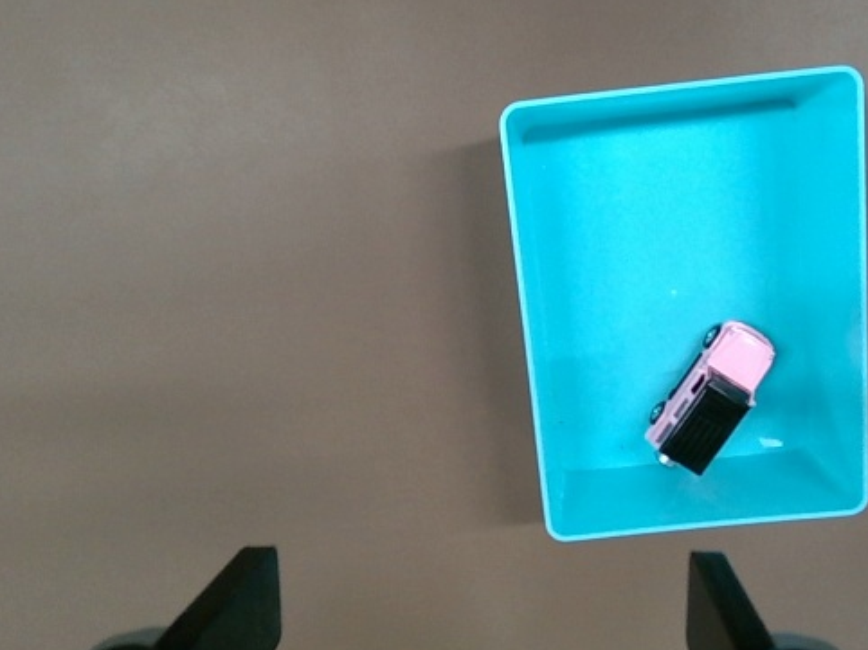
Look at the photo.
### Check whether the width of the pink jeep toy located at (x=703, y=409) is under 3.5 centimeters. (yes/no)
no

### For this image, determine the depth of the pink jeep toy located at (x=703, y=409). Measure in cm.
53.9 centimeters

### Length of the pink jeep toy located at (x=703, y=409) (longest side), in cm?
12.6 centimeters

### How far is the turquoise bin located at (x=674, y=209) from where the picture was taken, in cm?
56.3 centimeters

